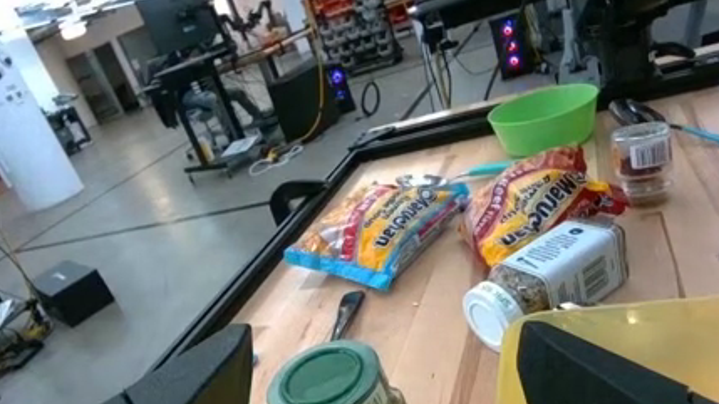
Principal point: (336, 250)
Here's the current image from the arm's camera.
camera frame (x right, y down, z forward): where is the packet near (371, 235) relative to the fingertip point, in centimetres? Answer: (1.9, -3.2, 35.8)
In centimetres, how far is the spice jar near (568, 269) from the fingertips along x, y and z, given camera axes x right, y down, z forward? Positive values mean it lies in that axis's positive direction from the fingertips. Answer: (13.0, -0.8, 21.7)
